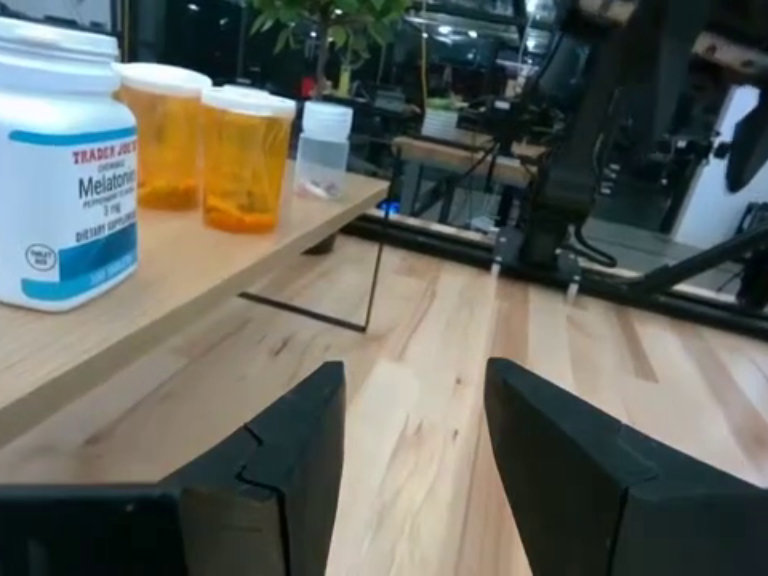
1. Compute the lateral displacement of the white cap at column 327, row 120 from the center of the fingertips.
3.8 centimeters left.
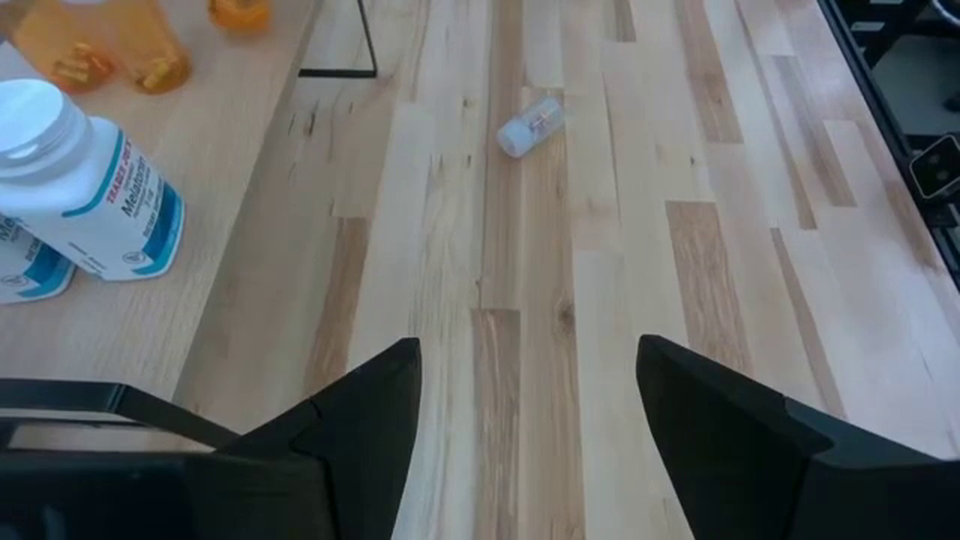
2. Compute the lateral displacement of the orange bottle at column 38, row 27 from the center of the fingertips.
25.8 centimeters left.
